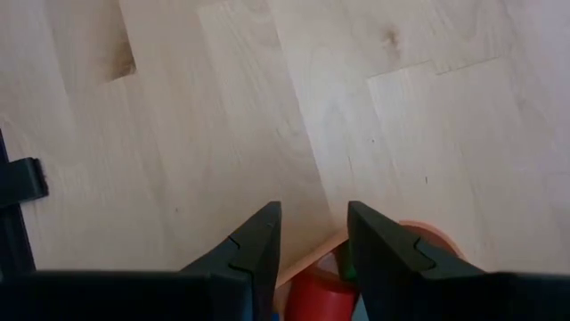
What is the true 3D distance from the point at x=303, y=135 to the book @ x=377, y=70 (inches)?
no book in this image
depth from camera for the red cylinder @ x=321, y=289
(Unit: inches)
6.2
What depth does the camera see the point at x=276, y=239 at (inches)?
3.5
